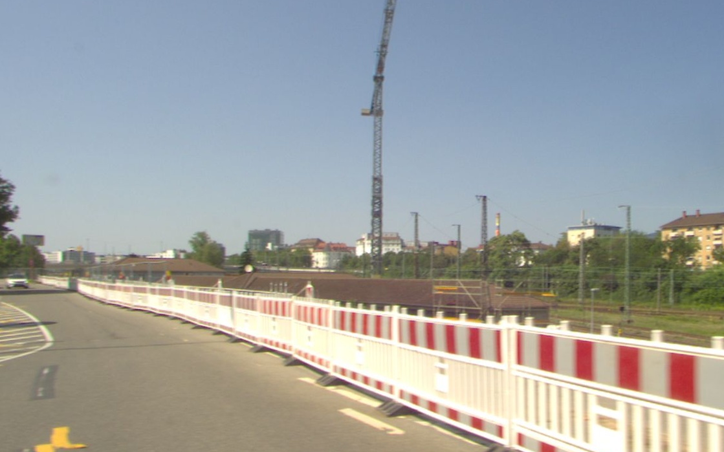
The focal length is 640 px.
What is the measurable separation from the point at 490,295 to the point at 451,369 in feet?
133

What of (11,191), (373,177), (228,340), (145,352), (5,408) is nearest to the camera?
(5,408)

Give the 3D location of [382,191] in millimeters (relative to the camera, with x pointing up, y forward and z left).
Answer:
(3958, 77640, -2671)

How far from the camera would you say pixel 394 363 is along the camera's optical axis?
687 cm

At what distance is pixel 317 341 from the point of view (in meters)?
9.44

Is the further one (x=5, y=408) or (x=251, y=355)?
(x=251, y=355)

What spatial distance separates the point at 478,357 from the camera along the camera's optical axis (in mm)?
5157

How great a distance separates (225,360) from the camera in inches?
451

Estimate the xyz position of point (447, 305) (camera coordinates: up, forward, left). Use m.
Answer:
(-6.03, 49.45, -6.79)

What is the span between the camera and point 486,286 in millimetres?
51109

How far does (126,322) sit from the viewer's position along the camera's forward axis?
68.1ft

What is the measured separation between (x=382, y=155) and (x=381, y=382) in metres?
71.5

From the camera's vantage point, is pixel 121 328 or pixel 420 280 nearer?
pixel 121 328

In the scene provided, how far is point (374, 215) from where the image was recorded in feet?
254

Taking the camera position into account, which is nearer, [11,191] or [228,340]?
[228,340]

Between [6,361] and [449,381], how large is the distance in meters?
8.38

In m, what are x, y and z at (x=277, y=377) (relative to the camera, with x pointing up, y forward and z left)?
(-2.12, 9.32, 1.20)

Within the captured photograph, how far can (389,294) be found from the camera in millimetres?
58015

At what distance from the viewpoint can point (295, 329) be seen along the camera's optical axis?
35.4 feet

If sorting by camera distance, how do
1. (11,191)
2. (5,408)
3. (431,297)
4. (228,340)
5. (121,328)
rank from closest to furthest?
(5,408) < (228,340) < (121,328) < (431,297) < (11,191)

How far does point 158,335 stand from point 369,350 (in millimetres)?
6725

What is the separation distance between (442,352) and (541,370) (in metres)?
1.52

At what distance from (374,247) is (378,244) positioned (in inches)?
25.0
